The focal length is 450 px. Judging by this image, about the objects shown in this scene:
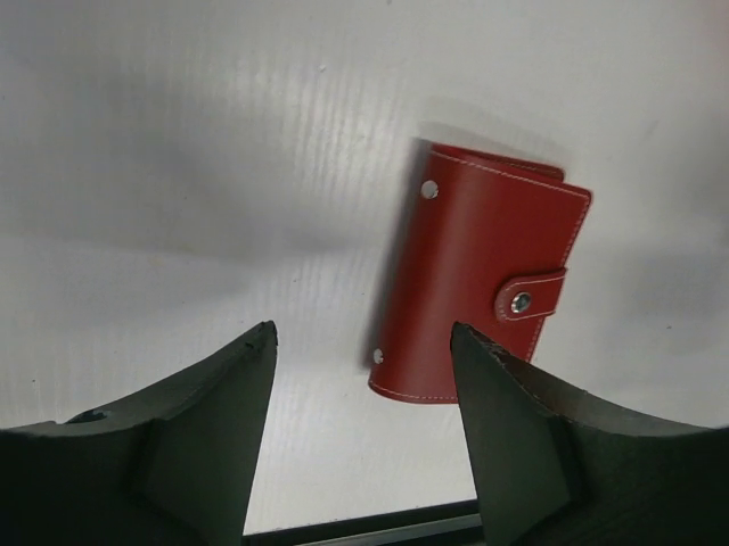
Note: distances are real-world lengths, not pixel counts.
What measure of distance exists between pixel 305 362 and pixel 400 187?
0.081 metres

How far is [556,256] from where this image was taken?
193 mm

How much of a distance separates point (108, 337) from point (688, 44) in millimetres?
263

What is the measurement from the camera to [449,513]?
0.275 meters

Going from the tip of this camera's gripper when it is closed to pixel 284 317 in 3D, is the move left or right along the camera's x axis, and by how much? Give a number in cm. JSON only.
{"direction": "left", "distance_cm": 3.1}

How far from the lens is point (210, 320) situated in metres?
0.164

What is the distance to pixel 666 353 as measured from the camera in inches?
11.39

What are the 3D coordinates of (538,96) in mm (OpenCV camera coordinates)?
(68, -73, 176)

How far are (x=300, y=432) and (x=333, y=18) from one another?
0.542ft

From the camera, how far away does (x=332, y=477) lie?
222 mm

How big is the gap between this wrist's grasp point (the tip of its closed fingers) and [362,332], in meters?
0.043

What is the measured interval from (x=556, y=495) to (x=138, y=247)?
0.448 feet

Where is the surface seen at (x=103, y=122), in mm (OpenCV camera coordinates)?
(-76, -46, 128)

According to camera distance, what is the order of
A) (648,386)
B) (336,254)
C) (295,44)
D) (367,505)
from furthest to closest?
1. (648,386)
2. (367,505)
3. (336,254)
4. (295,44)

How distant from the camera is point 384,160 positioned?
0.537ft

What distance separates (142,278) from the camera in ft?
0.490

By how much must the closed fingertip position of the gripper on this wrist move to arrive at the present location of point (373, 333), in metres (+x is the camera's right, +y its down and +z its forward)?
(0.004, 0.006, 0.045)

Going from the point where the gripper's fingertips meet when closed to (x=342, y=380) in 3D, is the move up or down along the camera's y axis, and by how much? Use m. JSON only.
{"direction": "down", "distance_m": 0.028}

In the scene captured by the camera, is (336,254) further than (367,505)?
No

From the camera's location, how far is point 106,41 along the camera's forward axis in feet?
0.395

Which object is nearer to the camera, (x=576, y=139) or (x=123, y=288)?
(x=123, y=288)

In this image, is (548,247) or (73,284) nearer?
(73,284)

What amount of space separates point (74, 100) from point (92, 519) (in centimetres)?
11.4

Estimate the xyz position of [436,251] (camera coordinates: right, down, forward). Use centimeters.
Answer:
(2.6, -1.1, 16.8)

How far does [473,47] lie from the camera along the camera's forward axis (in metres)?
0.159

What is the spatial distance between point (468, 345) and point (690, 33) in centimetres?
18.0

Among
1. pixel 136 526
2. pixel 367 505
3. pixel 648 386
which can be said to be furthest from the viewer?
pixel 648 386
